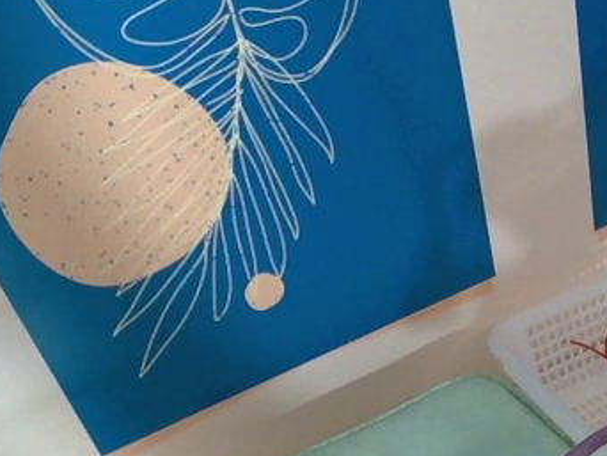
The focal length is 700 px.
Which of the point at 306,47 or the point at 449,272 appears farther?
the point at 449,272

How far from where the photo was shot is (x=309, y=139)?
0.592 metres

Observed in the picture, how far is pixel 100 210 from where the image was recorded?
1.819 ft

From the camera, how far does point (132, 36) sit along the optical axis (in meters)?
0.525

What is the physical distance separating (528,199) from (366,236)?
0.174 m

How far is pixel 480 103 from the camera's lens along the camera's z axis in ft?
2.075

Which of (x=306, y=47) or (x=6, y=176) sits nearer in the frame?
(x=6, y=176)

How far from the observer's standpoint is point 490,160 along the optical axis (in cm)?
65.4

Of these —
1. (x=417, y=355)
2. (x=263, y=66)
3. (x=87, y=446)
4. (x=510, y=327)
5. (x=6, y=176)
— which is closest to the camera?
(x=6, y=176)

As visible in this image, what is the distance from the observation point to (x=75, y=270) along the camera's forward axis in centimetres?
56.2

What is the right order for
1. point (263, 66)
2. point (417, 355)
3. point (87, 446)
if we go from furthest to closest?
point (417, 355) > point (87, 446) > point (263, 66)

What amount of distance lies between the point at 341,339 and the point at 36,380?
270 mm

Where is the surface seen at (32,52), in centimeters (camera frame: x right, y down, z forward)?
(-18.5, -11.9, 50.8)

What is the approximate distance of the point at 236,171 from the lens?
0.581 m

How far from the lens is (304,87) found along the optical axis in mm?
577

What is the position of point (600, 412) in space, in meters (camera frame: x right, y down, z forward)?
(0.288, 0.178, 0.642)

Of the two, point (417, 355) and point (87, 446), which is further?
point (417, 355)

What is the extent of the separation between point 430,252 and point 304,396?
185 mm

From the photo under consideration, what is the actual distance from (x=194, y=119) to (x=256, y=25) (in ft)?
0.279

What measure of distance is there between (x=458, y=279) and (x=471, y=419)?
0.157 m

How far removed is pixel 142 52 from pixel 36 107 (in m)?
0.085

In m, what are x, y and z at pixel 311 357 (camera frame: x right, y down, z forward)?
(0.008, 0.124, 0.659)

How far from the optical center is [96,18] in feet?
1.685
